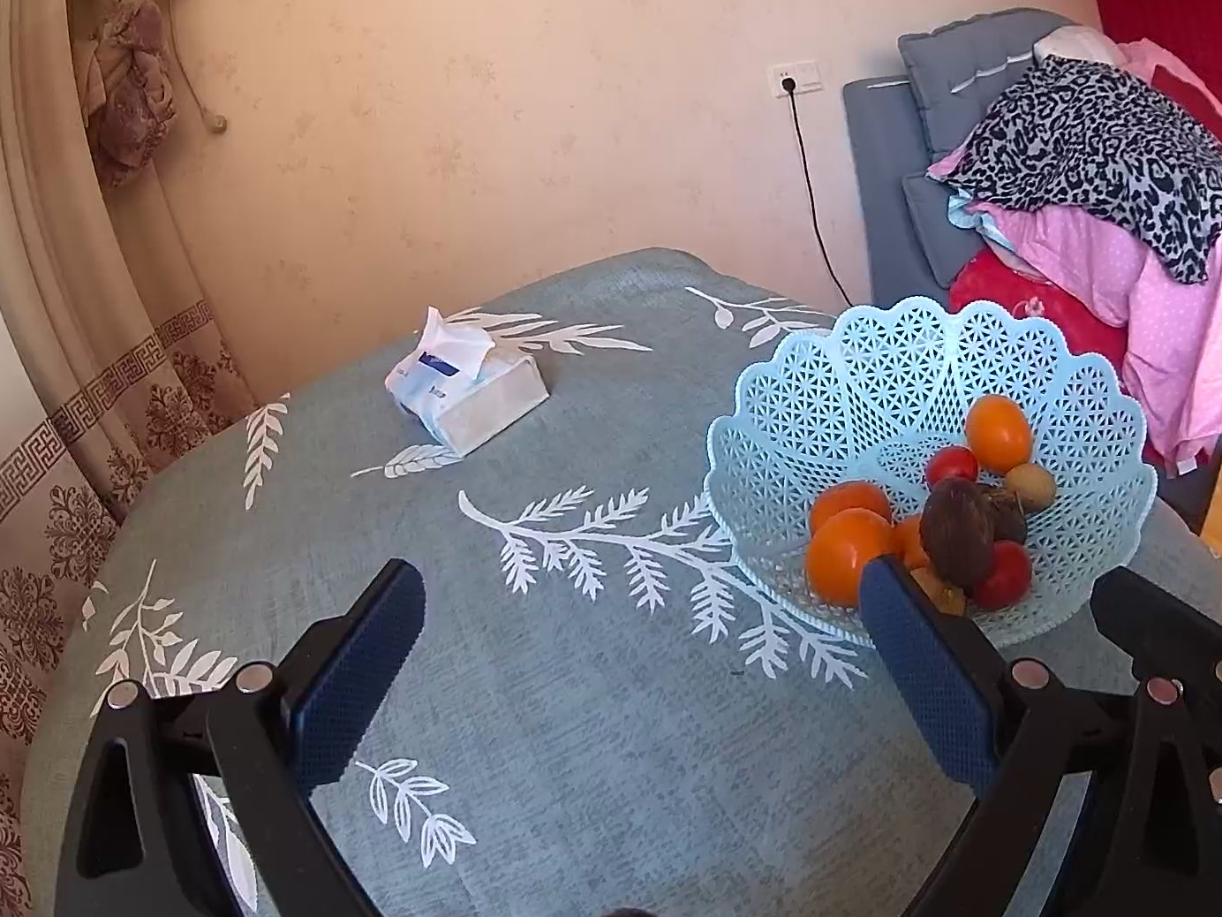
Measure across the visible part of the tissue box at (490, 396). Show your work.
Actual span ≈ 9.5 cm
Endpoints: (438, 440), (533, 361)
Apparent span = √((533 − 438)² + (440 − 361)²) = 124 px
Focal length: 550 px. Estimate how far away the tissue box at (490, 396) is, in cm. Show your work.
Depth = focal length × actual span / apparent span = 550 × 9.5 / 124 = 42.1 cm
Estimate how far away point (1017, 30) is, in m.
1.169
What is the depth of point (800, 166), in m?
1.344
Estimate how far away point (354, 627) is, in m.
0.079
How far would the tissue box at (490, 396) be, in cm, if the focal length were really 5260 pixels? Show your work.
Depth = focal length × actual span / apparent span = 5260 × 9.5 / 124 = 403.0 cm
